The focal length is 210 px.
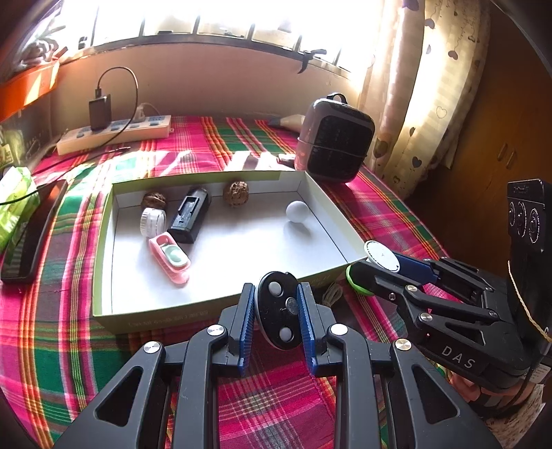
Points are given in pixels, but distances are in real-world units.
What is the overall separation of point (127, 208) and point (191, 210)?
0.088 m

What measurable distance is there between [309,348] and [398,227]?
321 mm

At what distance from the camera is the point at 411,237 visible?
1.022ft

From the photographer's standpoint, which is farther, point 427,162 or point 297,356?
point 427,162

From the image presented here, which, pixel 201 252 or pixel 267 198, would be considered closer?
pixel 201 252

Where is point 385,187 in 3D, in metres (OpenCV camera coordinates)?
(0.247, -0.106, 0.424)

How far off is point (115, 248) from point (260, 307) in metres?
0.157

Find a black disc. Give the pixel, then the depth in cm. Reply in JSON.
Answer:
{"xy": [278, 311], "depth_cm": 10.7}

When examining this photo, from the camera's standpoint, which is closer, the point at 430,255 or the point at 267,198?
the point at 267,198

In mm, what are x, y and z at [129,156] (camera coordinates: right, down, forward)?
(-234, -125, 265)

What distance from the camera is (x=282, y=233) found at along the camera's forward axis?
0.767 ft

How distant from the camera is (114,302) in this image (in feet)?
0.422

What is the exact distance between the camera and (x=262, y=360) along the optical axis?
139mm

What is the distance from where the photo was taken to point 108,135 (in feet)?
0.870

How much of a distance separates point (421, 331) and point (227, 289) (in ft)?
0.478

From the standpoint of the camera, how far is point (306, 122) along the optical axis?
0.916ft

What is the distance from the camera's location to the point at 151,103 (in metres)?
0.383

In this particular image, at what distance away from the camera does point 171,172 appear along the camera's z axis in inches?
10.17
